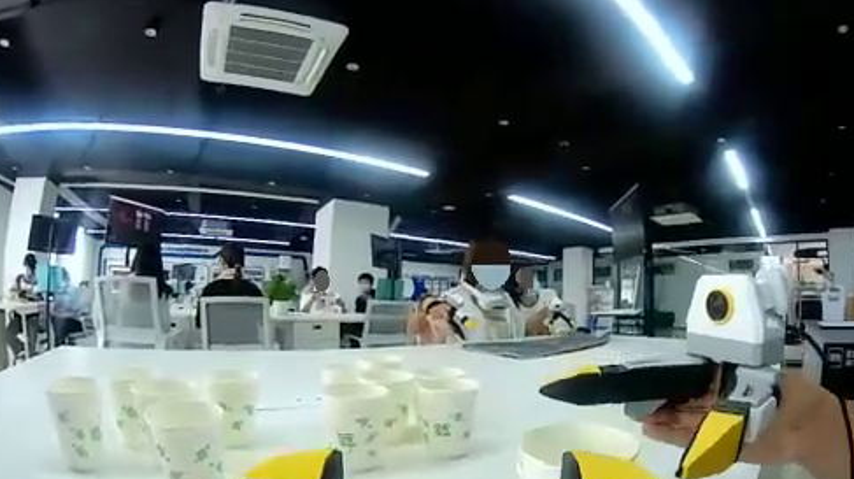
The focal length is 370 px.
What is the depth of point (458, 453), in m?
0.381
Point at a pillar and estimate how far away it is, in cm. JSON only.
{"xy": [346, 223], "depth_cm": 573.6}
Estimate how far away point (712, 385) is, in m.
0.220
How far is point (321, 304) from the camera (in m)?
3.962
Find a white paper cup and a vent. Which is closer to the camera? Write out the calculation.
White paper cup: at (442, 402), depth ≈ 37.4 cm
Vent: at (251, 46), depth ≈ 173.2 cm
Compare the depths: 37.4 < 173.2
Closer: white paper cup
